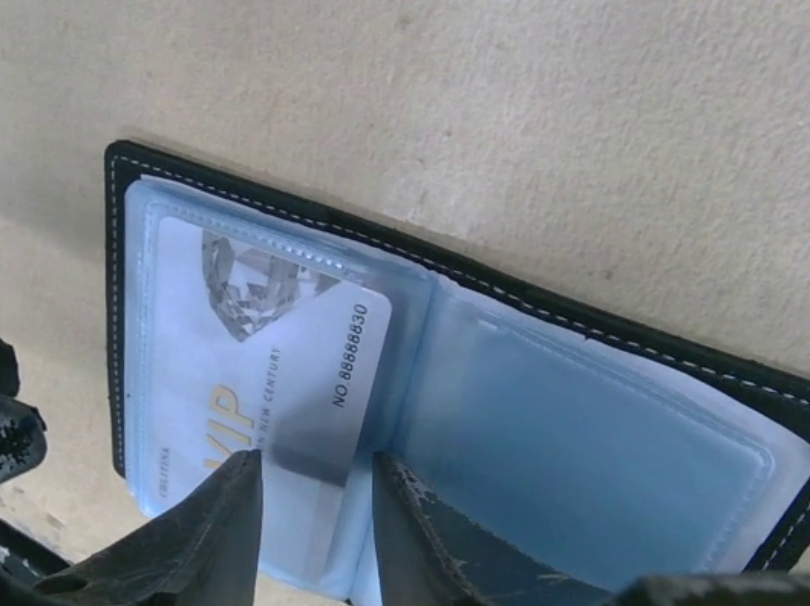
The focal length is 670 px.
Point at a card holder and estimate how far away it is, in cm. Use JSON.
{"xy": [322, 345], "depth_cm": 13.7}
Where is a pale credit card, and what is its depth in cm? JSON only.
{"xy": [268, 329], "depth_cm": 14.2}
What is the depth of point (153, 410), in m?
0.171
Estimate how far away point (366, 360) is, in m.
0.135
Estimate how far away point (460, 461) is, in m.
0.136
